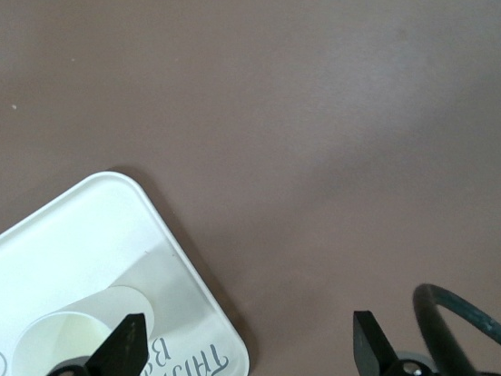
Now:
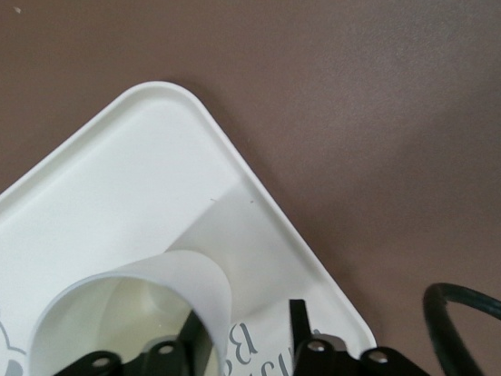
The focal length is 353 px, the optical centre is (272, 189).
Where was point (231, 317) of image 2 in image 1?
[153, 334]
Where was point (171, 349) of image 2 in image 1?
on the gripper
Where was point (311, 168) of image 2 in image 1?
[215, 235]
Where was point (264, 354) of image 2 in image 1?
[175, 360]
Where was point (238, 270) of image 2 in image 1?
[160, 301]
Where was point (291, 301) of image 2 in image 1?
on the gripper
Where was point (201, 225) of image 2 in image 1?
[137, 269]
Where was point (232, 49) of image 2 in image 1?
[166, 150]
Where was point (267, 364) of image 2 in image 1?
[177, 367]
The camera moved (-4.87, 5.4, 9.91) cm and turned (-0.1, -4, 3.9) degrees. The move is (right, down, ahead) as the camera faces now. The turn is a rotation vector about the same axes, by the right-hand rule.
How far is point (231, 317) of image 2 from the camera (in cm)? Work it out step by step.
In image 1: (153, 334)
Lens distortion: small
With the camera's turn undone = (153, 334) rotated by (0.1, 4, -3.9) degrees = (190, 337)
Disparity in x = 190 - 231 = -41 px
Pixels from centre = 190 - 272 = -82 px
Depth = (focal length * move right - pixels from centre * move ahead) / disparity = (353 * (-4.87) - (-82) * 9.91) / (-41) = (-1719.11 - (-812.62)) / (-41) = -906.49 / (-41) = 22.1 cm
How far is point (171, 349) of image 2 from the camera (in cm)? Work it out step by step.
In image 1: it moves with the camera, so can't triangulate
Depth by eye ≈ 11.7 cm
